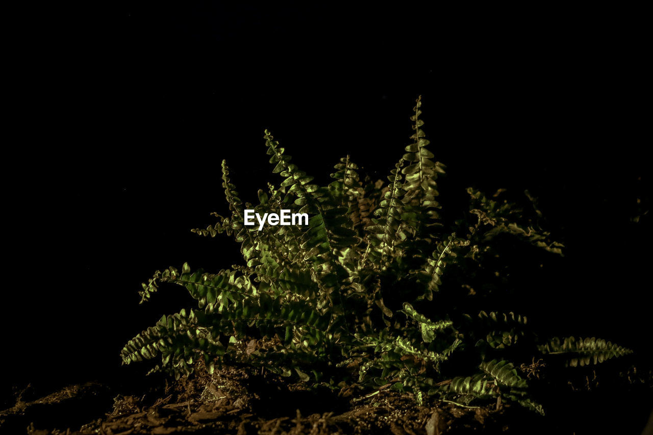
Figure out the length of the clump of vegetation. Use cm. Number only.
60.6
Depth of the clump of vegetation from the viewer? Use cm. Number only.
66.0
